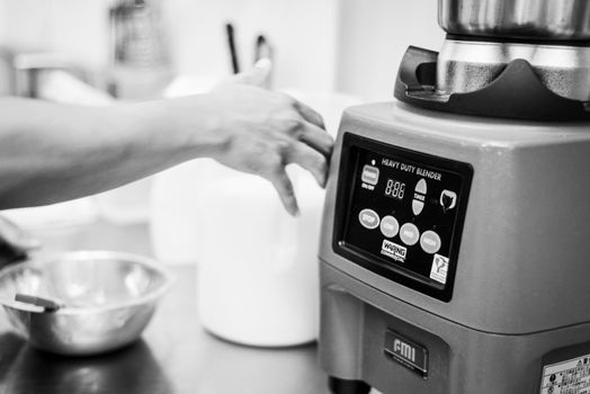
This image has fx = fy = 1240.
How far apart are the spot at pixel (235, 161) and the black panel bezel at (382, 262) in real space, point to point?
Roughly 180 mm.
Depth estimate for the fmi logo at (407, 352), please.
Roughly 1032 mm.
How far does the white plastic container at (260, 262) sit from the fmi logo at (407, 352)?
Roughly 223 mm.
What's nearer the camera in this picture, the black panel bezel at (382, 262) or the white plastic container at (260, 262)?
The black panel bezel.
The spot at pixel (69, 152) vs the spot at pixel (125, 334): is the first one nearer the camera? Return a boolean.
True
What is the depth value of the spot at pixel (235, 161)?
Roughly 1110 mm.
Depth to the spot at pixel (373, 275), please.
Roughly 1015 mm.
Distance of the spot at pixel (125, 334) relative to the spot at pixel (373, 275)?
Roughly 317 mm.
